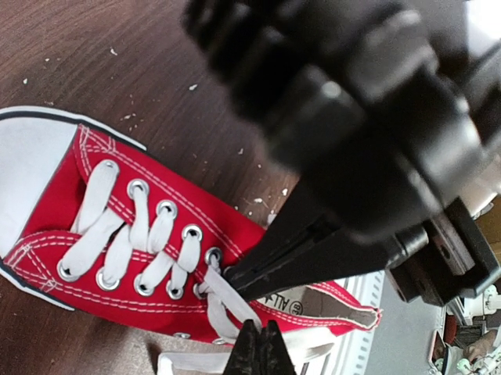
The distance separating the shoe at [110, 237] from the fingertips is 7.1 centimeters.
